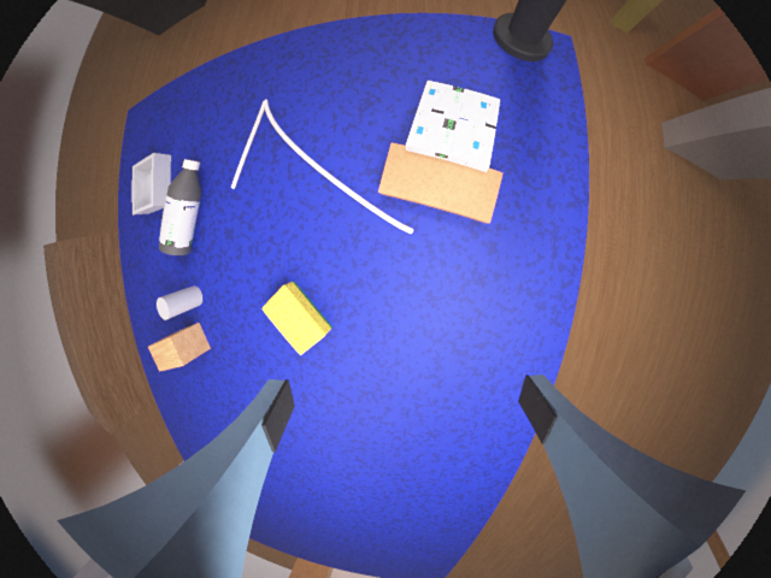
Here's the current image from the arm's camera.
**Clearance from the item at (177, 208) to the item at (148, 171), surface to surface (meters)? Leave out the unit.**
0.05

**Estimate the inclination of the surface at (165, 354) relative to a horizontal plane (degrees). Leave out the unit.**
0

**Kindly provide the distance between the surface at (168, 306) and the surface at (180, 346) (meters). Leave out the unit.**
0.09

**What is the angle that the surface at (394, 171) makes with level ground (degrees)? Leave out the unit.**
0

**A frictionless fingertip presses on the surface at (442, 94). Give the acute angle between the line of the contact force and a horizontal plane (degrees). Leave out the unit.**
74

